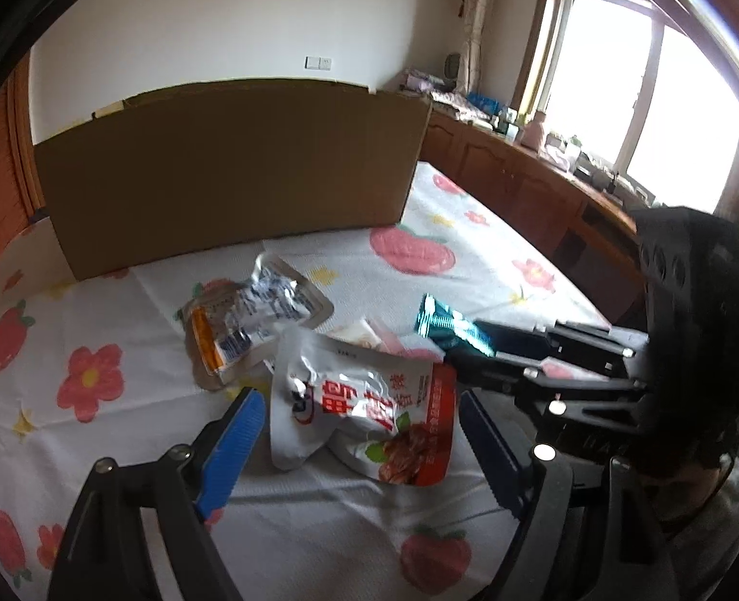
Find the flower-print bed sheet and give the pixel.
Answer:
[100,329]

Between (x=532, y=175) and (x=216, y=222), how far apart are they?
1.37 meters

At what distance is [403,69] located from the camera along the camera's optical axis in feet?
5.43

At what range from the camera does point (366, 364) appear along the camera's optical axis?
5.43 inches

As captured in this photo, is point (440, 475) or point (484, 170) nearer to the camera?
point (440, 475)

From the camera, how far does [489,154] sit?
130.3cm

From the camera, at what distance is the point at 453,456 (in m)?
0.13

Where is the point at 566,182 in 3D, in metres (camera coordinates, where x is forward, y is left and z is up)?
(0.979, -0.836, 0.507)

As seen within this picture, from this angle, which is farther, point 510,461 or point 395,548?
point 395,548

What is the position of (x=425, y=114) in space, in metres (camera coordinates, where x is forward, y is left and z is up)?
(0.202, -0.045, 0.151)

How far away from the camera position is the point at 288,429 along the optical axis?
0.11 metres

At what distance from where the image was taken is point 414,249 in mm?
256

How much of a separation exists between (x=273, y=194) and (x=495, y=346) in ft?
0.60

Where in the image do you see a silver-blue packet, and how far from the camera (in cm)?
(250,320), 14.5 cm

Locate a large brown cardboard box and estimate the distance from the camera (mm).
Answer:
[231,175], 174 mm

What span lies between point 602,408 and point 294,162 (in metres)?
0.23

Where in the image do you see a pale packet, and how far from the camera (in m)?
(360, 332), 0.174 m

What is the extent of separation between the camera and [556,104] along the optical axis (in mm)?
1270

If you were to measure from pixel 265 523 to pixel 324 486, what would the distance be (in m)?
0.03

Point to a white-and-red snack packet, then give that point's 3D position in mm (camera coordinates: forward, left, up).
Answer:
(360,406), at (121, 4, -45)

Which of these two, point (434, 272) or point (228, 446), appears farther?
point (434, 272)

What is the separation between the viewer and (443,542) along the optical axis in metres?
0.09
